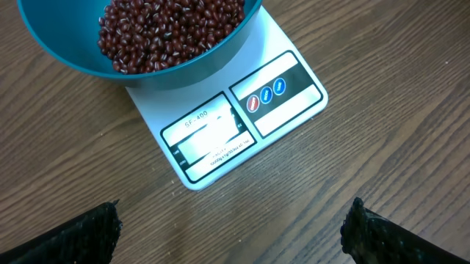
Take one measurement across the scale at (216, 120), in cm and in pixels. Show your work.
Physical span: about 15.1 cm
Opposite edges: (157, 143), (300, 55)
Apparent span = sqrt((300 - 157)^2 + (143 - 55)^2) = 168 px
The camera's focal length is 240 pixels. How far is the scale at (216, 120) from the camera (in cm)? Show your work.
Depth = focal length * physical span / apparent span = 240 * 15.1 / 168 = 21.6 cm
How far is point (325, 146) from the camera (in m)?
0.220
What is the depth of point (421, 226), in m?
0.201
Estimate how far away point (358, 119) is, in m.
0.223
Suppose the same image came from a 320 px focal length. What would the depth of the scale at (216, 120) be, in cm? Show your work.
Depth = focal length * physical span / apparent span = 320 * 15.1 / 168 = 28.8 cm
